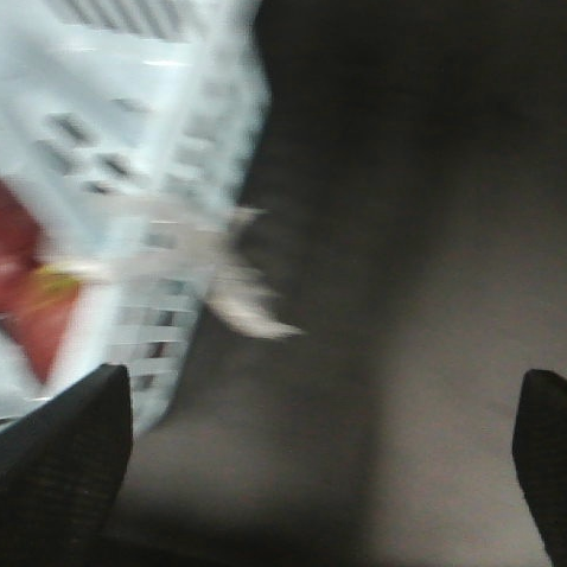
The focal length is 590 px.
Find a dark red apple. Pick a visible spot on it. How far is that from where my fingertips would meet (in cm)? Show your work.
Where the fingertips would meet: at (334, 411), depth: about 12.0 cm
Dark red apple: at (43, 305), depth: about 28.9 cm
Forward = object depth - fingertip depth = 28.9 - 12.0 = 16.9 cm
Right of the fingertips: about -14.2 cm
Down from the fingertips: about -1.0 cm
Total distance = sqrt(forward^2 + right^2 + down^2) = sqrt(16.9^2 + (-14.2)^2 + (-1.0)^2) = 22.1 cm
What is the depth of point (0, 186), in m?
0.32
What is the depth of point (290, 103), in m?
0.37
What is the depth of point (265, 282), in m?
0.35
